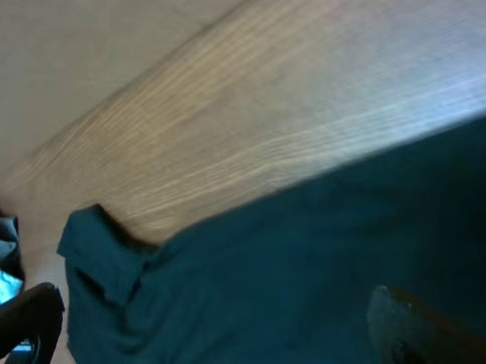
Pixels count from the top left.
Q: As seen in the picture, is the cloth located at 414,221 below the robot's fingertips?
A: no
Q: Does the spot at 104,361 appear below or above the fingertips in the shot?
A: below
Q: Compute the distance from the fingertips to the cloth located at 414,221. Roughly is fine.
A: 0.19m
